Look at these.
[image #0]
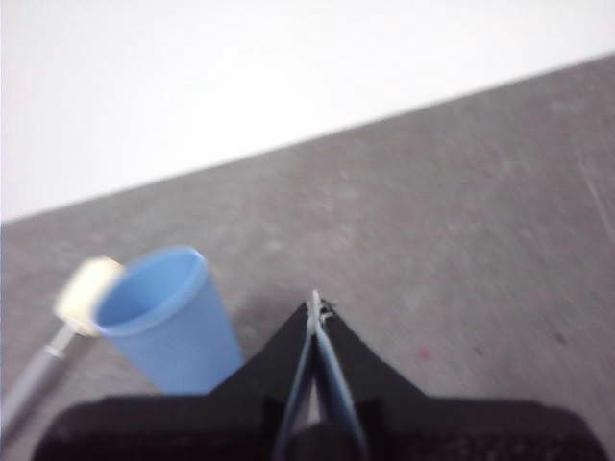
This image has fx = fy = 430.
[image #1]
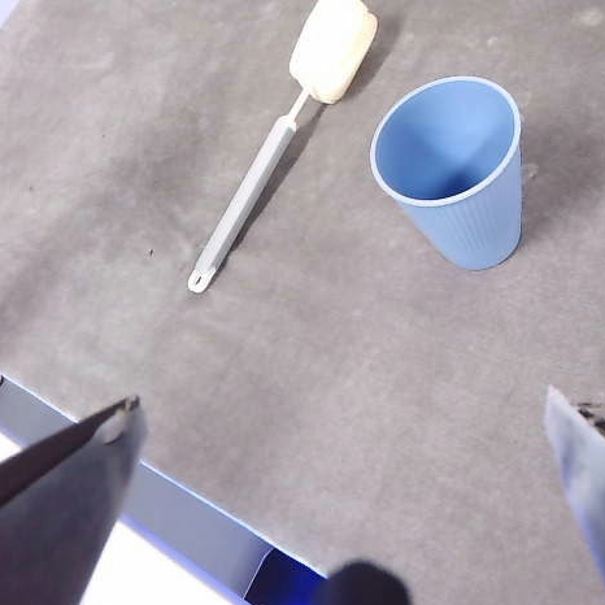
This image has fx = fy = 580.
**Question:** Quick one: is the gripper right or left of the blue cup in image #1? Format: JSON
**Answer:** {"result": "left"}

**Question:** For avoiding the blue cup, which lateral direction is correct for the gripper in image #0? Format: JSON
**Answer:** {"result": "right"}

